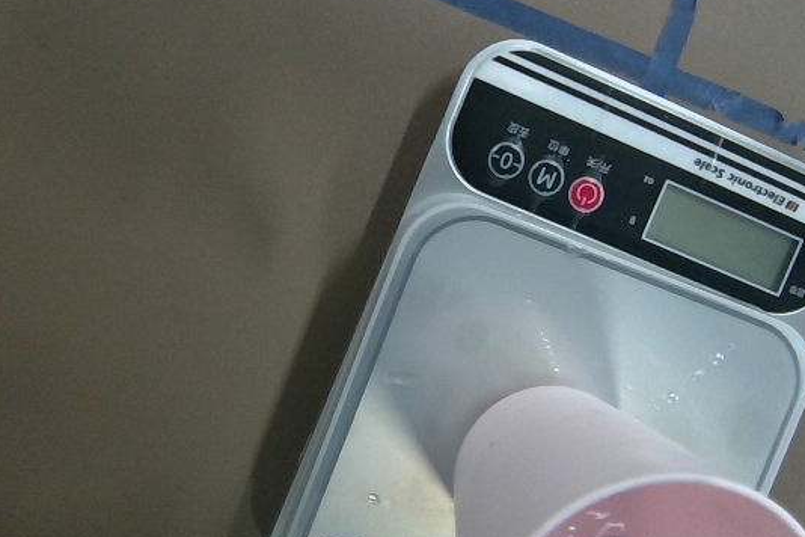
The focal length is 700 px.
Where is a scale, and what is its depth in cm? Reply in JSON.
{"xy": [599, 240], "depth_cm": 23.0}
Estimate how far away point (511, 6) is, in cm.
24.2
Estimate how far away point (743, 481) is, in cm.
23.2
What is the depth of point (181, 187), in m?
0.236
